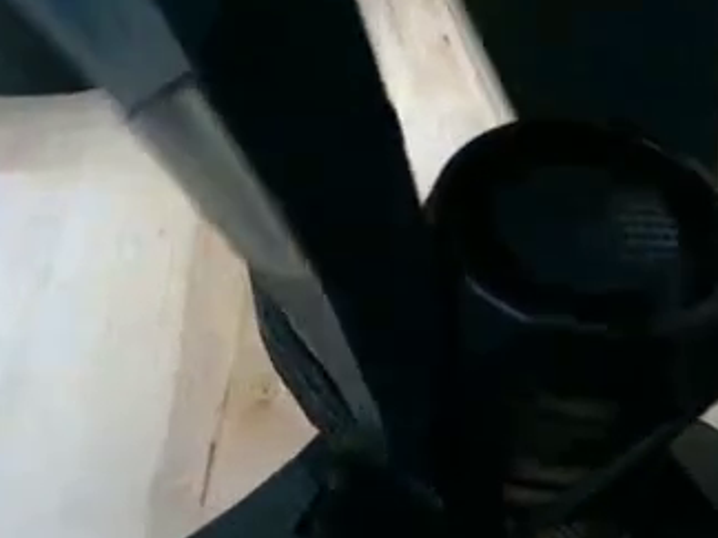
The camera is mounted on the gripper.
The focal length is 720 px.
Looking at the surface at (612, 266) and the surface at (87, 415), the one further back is the surface at (87, 415).
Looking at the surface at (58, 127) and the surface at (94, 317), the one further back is the surface at (58, 127).
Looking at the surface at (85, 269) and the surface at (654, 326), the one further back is the surface at (85, 269).
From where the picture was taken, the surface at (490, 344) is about 59 mm away.
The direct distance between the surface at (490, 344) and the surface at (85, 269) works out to 178 mm.
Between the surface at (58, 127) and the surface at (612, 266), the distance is 246 mm.
